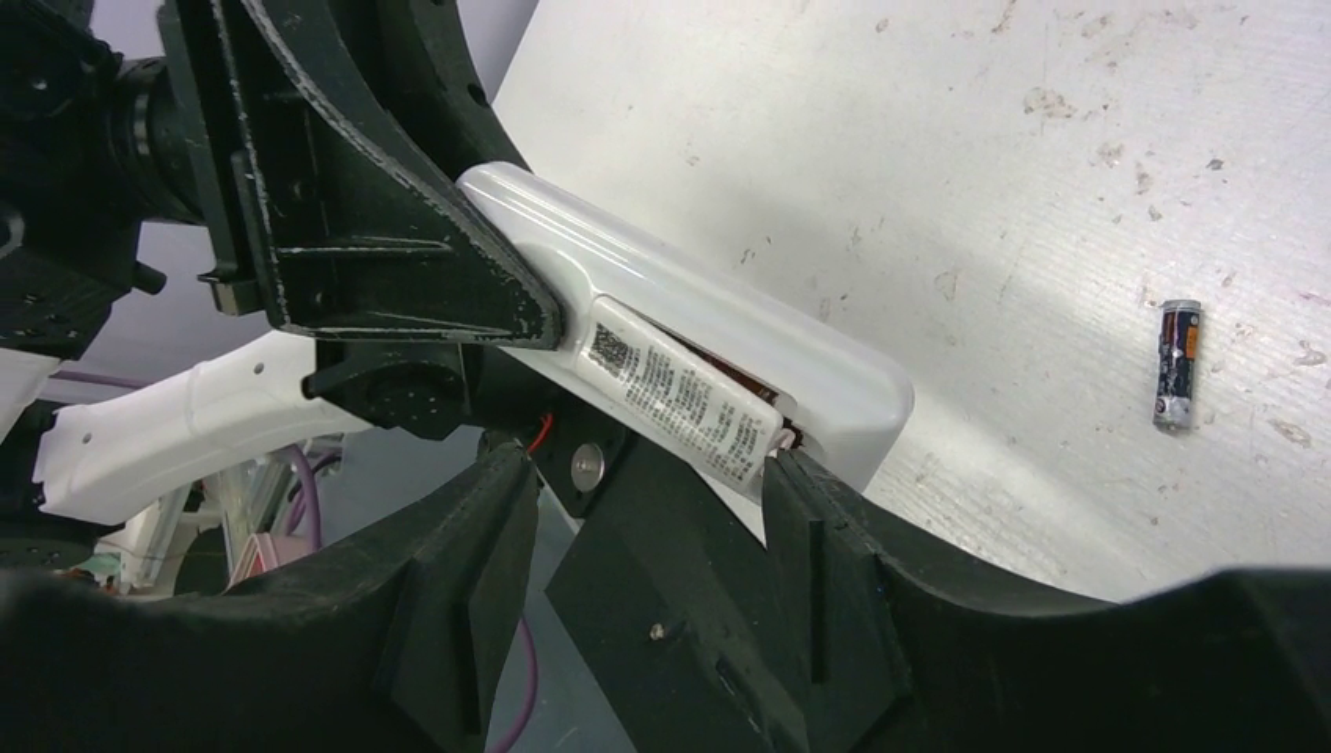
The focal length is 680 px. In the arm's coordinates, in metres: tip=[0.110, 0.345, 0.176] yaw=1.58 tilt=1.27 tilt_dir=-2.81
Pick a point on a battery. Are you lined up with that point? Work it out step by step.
Battery: pixel (1181, 312)
Going straight down, the gripper lands at: (720, 469)
Gap right in the image ~ 0.081 m
Gap up in the image ~ 0.056 m
Image right, in the arm's axes = (cos(yaw), sin(yaw)) = (cos(1.58), sin(1.58)) = (-0.009, 1.000)
Image up, in the arm's axes = (-sin(yaw), cos(yaw)) = (-1.000, -0.009)
Move = gap right * image right + gap up * image up = 0.081 * (-0.009, 1.000) + 0.056 * (-1.000, -0.009) = (-0.057, 0.080) m
Target = tip + move = (0.110, 0.345) + (-0.057, 0.080) = (0.053, 0.425) m
Distance to move = sqrt((-0.057)**2 + 0.080**2) = 0.098 m
Lined up (within 0.02 m)? 0.098 >= 0.02, so no
